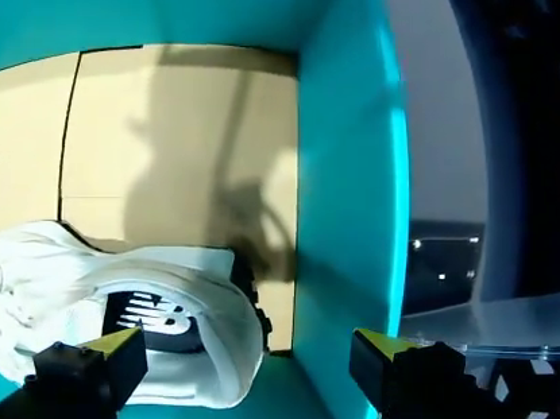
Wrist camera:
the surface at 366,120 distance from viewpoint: 5.4 in.
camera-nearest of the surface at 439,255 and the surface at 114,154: The surface at 114,154.
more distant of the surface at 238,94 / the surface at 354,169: The surface at 238,94.
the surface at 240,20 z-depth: 7.6 in.
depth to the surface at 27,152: 7.2 in.
